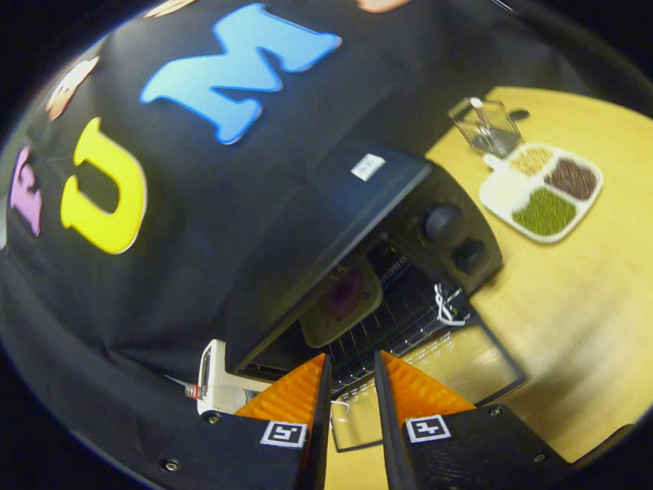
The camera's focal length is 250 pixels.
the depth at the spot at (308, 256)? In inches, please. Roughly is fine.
It's roughly 9 in from the lens.
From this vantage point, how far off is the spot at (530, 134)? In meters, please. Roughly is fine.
It's about 0.27 m away.
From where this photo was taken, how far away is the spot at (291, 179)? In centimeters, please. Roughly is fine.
It's 47 cm away.
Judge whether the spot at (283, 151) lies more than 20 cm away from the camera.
Yes
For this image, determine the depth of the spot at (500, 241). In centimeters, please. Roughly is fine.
27 cm, roughly.
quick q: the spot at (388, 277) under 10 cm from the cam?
No
